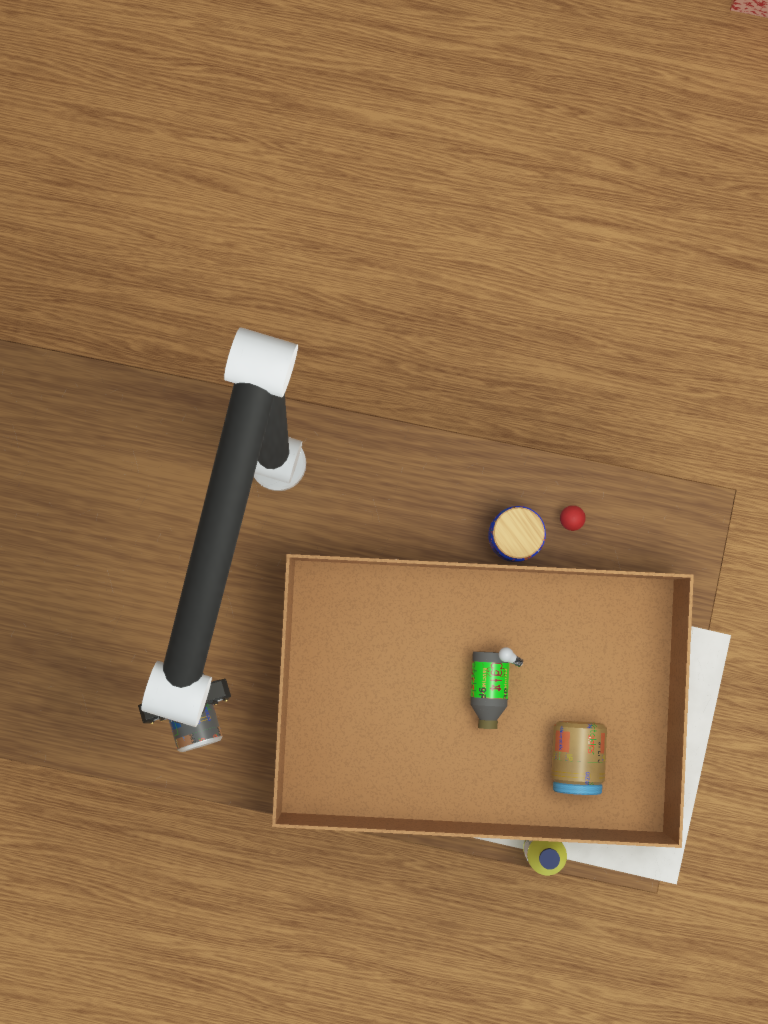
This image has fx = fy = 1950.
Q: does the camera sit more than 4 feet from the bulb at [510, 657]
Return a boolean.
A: True
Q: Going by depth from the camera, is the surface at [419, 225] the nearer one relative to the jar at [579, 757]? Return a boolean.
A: False
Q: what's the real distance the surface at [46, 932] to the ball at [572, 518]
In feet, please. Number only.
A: 5.0
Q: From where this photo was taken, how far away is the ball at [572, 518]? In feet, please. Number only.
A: 9.9
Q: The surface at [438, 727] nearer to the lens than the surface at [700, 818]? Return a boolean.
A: True
